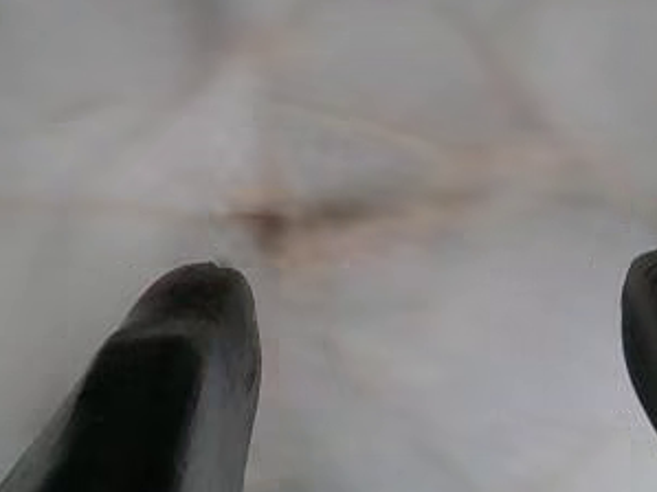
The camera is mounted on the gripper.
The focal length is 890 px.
Please report the distance between the lens and the point at 363,141. about 0.714 m
Please report the distance between the lens and the point at 324,315. about 0.663 m
Please report the distance between the lens and the point at 102,51. about 0.760 m
Please report the distance between the lens and the point at 128,51. about 0.758 m
